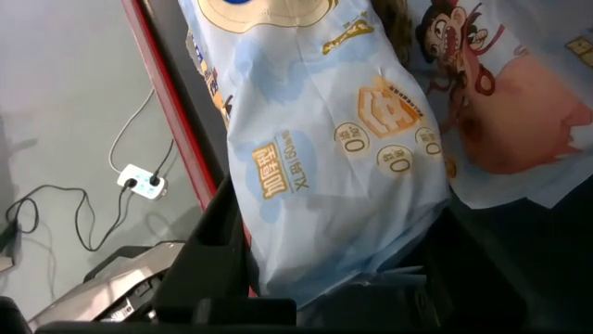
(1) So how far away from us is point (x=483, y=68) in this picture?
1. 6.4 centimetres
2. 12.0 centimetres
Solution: 2
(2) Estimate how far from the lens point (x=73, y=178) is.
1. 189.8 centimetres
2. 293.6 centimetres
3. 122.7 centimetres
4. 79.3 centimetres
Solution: 3
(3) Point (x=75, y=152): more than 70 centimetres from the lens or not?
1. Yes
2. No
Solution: 1
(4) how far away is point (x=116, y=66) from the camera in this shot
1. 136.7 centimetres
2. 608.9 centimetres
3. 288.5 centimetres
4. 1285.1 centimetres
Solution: 1
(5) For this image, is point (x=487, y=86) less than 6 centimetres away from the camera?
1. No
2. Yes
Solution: 1
